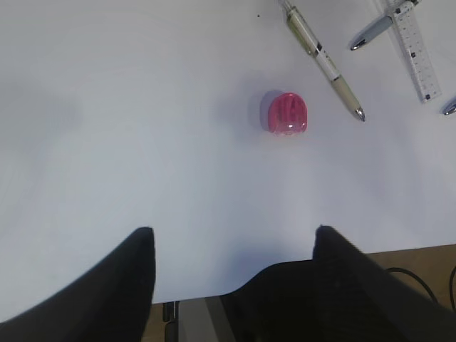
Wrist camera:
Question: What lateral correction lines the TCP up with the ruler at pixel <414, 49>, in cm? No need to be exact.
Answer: 20 cm right

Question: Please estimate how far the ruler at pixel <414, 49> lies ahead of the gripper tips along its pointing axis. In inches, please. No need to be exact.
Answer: ~12 in

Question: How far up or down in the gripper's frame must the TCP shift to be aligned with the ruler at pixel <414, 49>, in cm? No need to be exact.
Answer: 5 cm up

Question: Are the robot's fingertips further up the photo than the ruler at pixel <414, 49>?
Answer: no

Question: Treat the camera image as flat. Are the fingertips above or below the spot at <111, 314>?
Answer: above

